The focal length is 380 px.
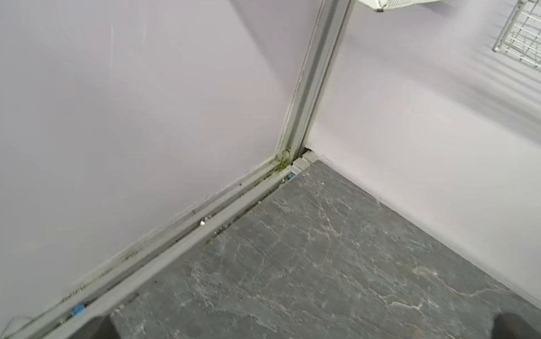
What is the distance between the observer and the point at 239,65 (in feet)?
1.396

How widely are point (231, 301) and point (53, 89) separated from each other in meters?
0.231

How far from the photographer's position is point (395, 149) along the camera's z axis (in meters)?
0.542

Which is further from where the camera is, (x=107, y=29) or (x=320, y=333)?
(x=320, y=333)

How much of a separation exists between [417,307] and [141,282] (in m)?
0.289

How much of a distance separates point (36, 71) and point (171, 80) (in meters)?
0.119

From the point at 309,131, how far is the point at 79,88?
39.4 cm

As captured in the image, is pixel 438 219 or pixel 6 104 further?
pixel 438 219

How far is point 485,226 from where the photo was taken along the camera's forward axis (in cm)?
50.6

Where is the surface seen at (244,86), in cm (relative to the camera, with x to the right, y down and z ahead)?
(-2.9, -9.7, 45.4)

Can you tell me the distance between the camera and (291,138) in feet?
2.000

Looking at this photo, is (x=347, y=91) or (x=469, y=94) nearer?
(x=469, y=94)

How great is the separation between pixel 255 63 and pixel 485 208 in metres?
0.354

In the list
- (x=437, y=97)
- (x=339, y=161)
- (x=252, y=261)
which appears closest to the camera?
(x=252, y=261)

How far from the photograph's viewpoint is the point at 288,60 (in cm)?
50.4

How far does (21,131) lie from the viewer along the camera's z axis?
0.880 ft

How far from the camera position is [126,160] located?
1.188 ft

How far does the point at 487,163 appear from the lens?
1.560ft

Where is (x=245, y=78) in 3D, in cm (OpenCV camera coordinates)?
(-2.7, -10.4, 45.0)

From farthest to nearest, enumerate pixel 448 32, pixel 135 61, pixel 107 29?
pixel 448 32 → pixel 135 61 → pixel 107 29

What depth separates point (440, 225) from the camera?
0.539 meters

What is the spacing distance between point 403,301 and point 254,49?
1.030ft

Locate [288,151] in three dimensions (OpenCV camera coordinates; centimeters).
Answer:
(3.3, -3.1, 62.2)
